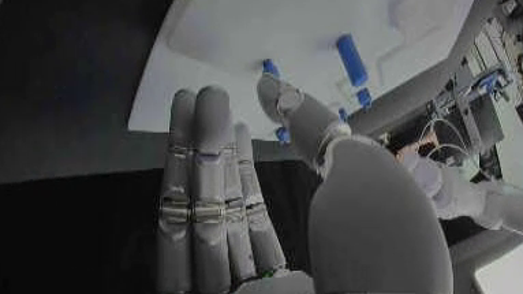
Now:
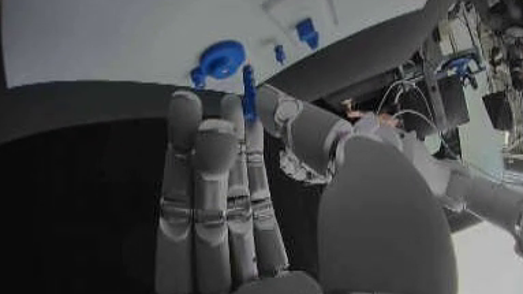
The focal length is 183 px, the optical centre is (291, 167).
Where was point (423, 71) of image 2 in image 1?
[455, 96]
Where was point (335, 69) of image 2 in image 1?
[378, 114]
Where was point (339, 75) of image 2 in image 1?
[381, 118]
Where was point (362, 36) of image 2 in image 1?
[401, 87]
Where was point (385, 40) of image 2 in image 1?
[420, 85]
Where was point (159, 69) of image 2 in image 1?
[255, 129]
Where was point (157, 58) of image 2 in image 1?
[257, 121]
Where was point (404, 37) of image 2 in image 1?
[435, 79]
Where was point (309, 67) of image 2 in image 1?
[358, 117]
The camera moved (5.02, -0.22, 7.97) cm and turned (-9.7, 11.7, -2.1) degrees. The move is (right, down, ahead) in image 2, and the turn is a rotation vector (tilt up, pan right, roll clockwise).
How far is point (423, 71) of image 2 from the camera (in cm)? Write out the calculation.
Same point in image 1: (455, 96)
Lens distortion: too large to triangulate
Depth by eye ≈ 96.3 cm
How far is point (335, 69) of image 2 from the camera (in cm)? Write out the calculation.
Same point in image 1: (378, 114)
Lens distortion: too large to triangulate
Depth by eye ≈ 45.0 cm
